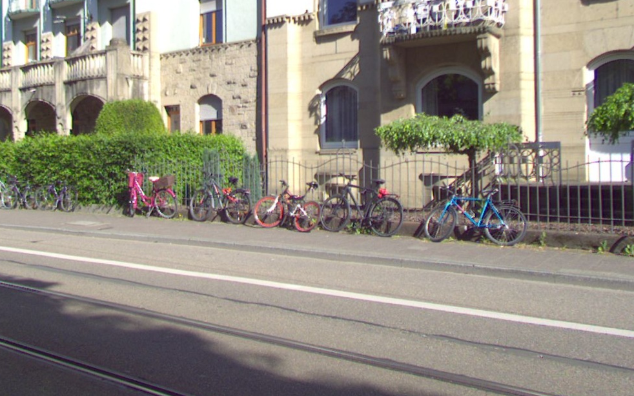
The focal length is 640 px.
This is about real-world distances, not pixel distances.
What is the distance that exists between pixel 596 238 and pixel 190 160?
414 inches

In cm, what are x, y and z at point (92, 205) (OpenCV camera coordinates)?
(-601, 21, 1662)

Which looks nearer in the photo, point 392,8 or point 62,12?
point 392,8

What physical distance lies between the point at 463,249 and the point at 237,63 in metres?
12.9

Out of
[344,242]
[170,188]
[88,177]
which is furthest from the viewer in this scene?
[88,177]

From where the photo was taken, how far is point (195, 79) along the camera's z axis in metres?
22.4

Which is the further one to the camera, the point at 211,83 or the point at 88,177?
the point at 211,83

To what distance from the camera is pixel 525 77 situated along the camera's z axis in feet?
53.7

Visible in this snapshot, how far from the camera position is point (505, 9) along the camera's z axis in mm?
16364

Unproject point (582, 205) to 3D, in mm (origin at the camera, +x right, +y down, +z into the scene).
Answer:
(4964, 98, 13069)

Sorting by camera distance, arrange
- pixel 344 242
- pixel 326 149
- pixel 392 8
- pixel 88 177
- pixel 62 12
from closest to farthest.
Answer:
pixel 344 242 < pixel 88 177 < pixel 392 8 < pixel 326 149 < pixel 62 12

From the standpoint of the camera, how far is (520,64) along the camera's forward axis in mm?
16361

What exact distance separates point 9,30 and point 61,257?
2205 centimetres

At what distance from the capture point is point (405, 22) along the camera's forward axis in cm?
1772

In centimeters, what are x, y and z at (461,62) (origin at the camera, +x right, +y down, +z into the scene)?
(367, -341, 1710)

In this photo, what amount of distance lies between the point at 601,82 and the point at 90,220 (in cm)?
1281

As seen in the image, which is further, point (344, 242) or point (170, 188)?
point (170, 188)

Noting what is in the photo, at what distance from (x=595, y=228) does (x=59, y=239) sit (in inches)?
375

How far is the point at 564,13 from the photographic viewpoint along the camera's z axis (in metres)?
16.1

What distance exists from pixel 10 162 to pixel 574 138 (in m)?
17.8

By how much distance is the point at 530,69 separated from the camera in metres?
16.5

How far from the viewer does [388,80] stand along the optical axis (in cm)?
1815

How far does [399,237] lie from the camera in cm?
1168
